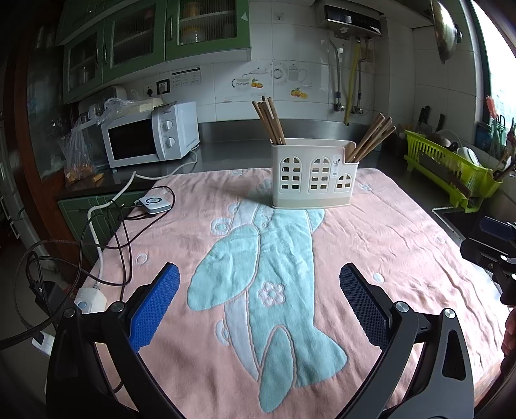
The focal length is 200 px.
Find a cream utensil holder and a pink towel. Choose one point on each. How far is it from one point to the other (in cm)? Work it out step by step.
Cream utensil holder: pixel (313, 174), depth ~ 39.6 cm
Pink towel: pixel (387, 245), depth ~ 32.0 cm
Gap across the image ~ 19.4 cm
Depth gap = 39.6 - 32.0 = 7.6 cm
Straight-line distance = sqrt(gap across the image**2 + depth gap**2) = sqrt(19.4**2 + 7.6**2) = 20.8 cm
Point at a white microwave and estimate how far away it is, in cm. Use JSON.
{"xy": [148, 135], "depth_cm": 73.2}
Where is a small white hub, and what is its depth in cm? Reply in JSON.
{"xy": [155, 203], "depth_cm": 43.0}
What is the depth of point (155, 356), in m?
0.16
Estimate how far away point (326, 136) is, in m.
1.11
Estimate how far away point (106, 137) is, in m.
0.71
